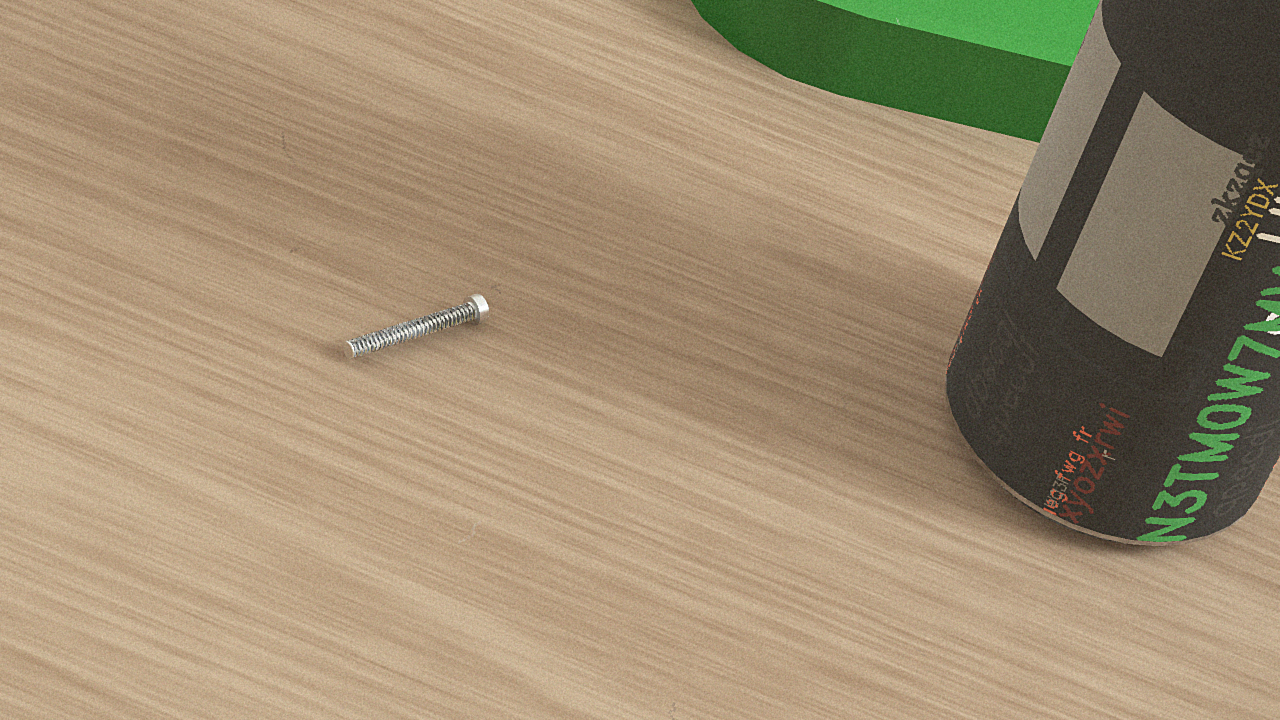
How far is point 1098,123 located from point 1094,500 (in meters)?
0.06

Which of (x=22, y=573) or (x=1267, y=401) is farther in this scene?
(x=1267, y=401)

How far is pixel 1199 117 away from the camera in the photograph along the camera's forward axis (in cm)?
42.1

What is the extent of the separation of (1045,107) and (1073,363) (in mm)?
99

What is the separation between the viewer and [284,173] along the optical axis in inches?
19.41

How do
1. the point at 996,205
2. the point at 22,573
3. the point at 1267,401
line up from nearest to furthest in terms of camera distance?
the point at 22,573, the point at 1267,401, the point at 996,205

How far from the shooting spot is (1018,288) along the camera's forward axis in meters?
0.46

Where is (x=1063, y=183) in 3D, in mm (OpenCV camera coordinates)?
(61, -26, 446)

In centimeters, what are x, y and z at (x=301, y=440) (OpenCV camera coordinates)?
(-4.9, 1.2, 45.1)

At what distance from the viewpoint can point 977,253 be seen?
520 mm

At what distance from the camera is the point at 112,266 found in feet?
1.54

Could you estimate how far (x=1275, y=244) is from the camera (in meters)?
0.43

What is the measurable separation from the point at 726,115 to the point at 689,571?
0.11 metres

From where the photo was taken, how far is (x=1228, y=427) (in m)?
0.46

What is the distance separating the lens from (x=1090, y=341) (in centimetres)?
45.0

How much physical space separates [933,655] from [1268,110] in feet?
0.31

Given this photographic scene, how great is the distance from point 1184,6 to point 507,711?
0.435 feet

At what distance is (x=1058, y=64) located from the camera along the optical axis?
53.5 centimetres

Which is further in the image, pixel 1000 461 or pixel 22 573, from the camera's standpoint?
pixel 1000 461

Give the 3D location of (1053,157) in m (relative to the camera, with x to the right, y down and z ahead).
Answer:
(0.060, -0.029, 0.450)

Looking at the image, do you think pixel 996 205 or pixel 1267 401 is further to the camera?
pixel 996 205

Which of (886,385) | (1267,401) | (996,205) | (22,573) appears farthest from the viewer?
(996,205)

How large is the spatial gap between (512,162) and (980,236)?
0.08 meters
